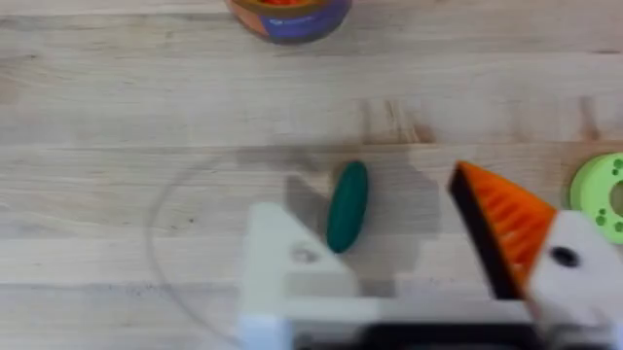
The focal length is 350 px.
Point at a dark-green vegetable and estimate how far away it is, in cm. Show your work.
Pixel: (347, 206)
Opposite edges: (338, 253), (356, 160)
Span in the image = sqrt((356 - 338)^2 + (253 - 160)^2) = 95 px
True span: about 9.5 cm
Distance from the camera = focal length * true span / span in the image = 350 * 9.5 / 95 = 35.0 cm
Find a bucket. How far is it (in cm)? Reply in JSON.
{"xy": [289, 15], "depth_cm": 32.3}
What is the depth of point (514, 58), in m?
0.39
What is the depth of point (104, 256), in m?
0.36
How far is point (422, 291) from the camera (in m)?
0.36
